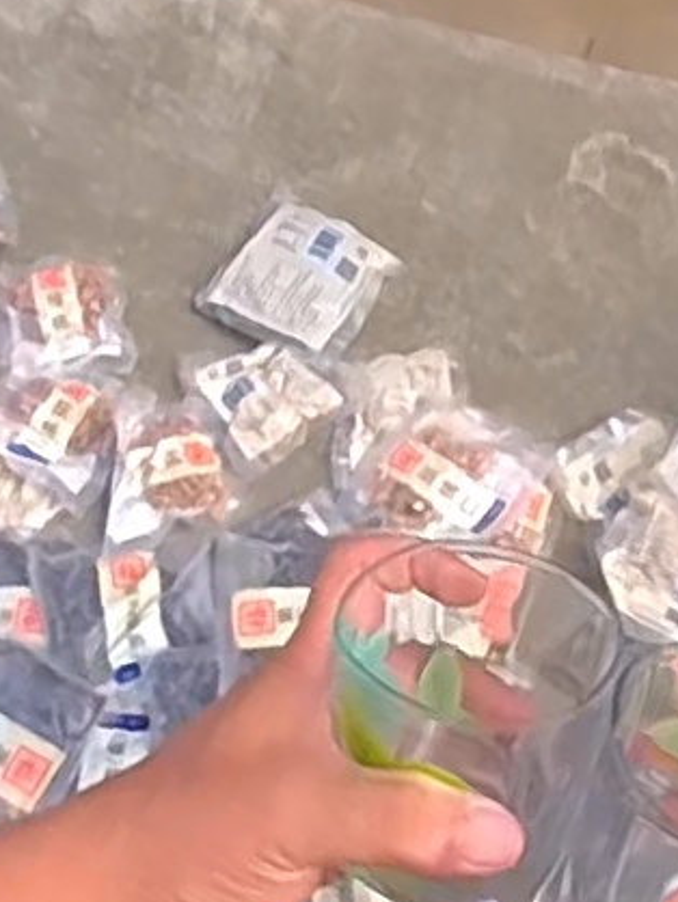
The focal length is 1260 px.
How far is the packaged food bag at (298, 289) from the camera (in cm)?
106.2
